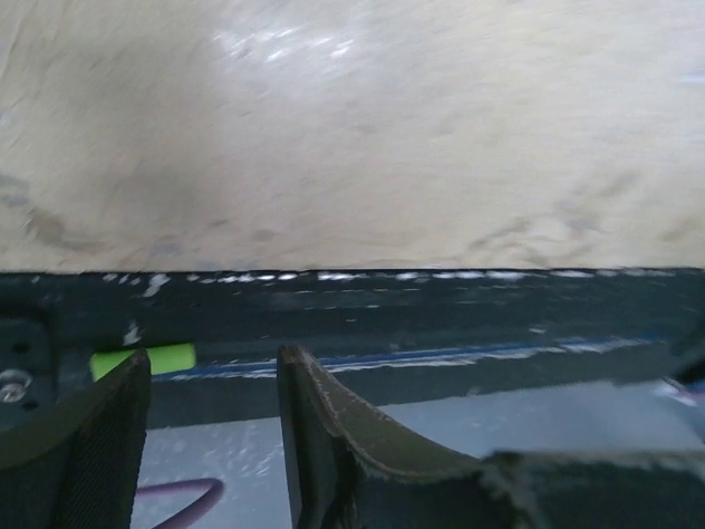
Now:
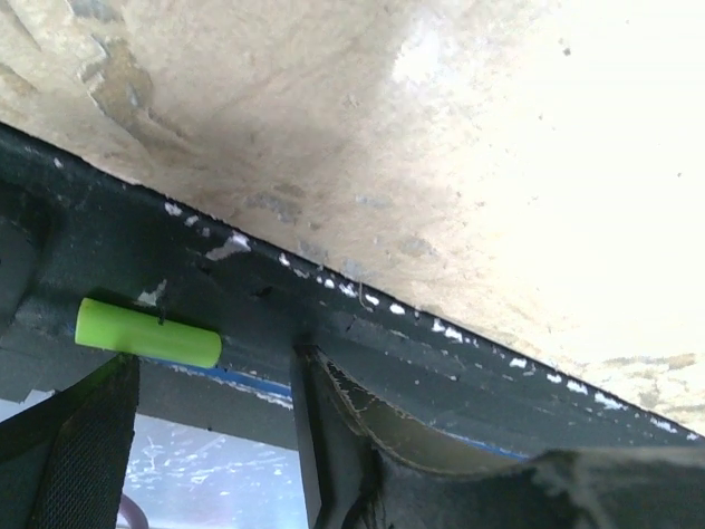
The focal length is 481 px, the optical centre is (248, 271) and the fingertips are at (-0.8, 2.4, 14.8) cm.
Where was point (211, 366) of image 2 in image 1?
[194, 367]
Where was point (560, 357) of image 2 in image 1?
[433, 259]
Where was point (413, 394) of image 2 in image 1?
[360, 330]
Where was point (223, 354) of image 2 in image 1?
[199, 355]
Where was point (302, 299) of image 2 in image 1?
[222, 296]
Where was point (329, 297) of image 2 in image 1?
[237, 288]
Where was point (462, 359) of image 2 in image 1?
[368, 290]
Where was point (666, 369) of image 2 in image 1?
[518, 234]
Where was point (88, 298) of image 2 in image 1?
[95, 352]
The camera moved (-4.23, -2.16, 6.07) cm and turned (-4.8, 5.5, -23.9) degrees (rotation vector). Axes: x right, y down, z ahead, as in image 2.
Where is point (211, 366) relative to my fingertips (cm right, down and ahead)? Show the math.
Match in image 1: (194, 367)
Lens distortion: small
With the camera's turn undone = (194, 367) rotated by (4.8, -5.5, 23.9) degrees = (122, 288)
Disparity in x = 122 - 211 = -89 px
Pixels from centre = 122 - 248 = -126 px
Depth = (focal length * move right - pixels from centre * move ahead) / disparity = (481 * (-4.23) - (-126) * 6.07) / (-89) = (-2034.63 - (-764.82)) / (-89) = -1269.81 / (-89) = 14.3 cm
Right of the camera = (x - centre x) * depth / focal length = (211 - 248) * 14.3 / 481 = -1.1 cm
Down from the camera = (y - centre y) * depth / focal length = (366 - 271) * 14.3 / 481 = 2.8 cm
Offset = (right, down, depth) - fingertips = (-1.1, 2.8, 14.3) - (-0.8, 2.4, 14.8) = (-0.3, 0.4, -0.5) cm
If I closed now, would that point be between the fingertips? yes
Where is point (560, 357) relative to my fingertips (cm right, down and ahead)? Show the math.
Match in image 1: (433, 259)
Lens distortion: small
With the camera's turn undone = (433, 259) rotated by (4.8, -5.5, 23.9) degrees = (380, 285)
Disparity in x = 380 - 560 = -180 px
Pixels from centre = 380 - 248 = 132 px
Depth = (focal length * move right - pixels from centre * move ahead) / disparity = (481 * (-4.23) - 132 * 6.07) / (-180) = (-2034.63 - 801.24) / (-180) = -2835.87 / (-180) = 15.8 cm
Right of the camera = (x - centre x) * depth / focal length = (560 - 248) * 15.8 / 481 = 10.2 cm
Down from the camera = (y - centre y) * depth / focal length = (357 - 271) * 15.8 / 481 = 2.8 cm
Offset = (right, down, depth) - fingertips = (10.2, 2.8, 15.8) - (-0.8, 2.4, 14.8) = (11.0, 0.4, 1.0) cm
If I closed now, would that point be between the fingertips? no
